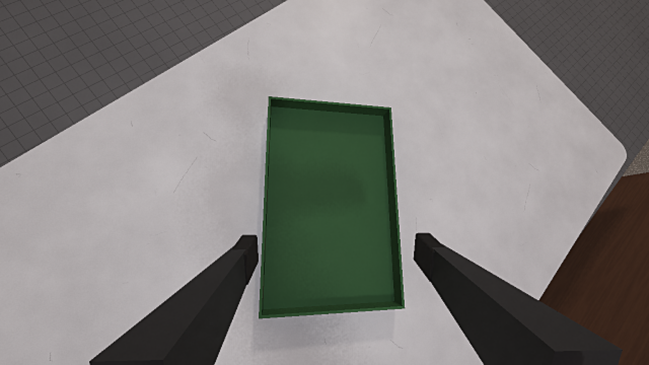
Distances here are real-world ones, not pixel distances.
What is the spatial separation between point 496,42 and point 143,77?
40.5 cm

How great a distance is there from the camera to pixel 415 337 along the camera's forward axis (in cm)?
21.6

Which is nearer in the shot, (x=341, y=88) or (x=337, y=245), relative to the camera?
(x=337, y=245)

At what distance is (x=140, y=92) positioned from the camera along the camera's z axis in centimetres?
21.5

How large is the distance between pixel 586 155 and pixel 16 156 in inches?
22.80

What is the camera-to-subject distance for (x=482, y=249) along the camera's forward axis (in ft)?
0.80

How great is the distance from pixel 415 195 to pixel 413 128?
0.07 meters

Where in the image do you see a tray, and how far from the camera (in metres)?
(330, 211), 0.221 metres

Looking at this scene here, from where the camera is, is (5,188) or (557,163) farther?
(557,163)

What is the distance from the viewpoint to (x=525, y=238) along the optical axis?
0.842 ft

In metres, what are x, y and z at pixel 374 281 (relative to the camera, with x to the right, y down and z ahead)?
(0.045, 0.089, 0.216)

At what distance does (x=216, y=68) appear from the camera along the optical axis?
23.2cm

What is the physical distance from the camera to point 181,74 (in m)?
0.23

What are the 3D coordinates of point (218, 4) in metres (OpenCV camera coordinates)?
(-0.110, -0.185, 0.248)

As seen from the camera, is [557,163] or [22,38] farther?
[557,163]

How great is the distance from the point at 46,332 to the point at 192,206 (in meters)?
0.13

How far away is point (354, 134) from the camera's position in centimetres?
24.1

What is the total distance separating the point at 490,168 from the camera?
0.874 ft
